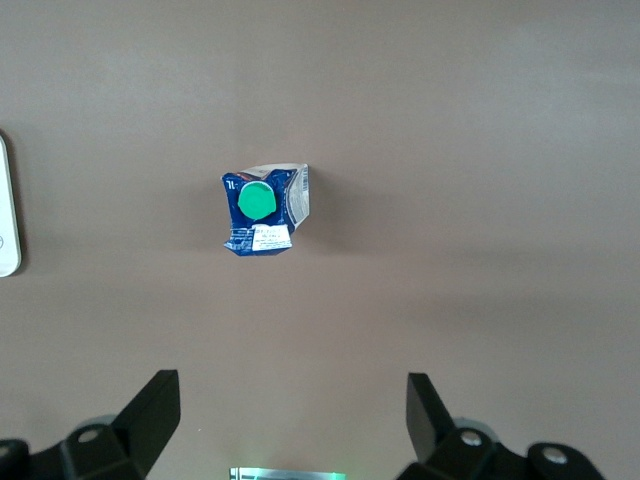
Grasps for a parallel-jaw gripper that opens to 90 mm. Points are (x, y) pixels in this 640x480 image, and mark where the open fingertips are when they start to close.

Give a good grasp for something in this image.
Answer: [[224, 212], [301, 210]]

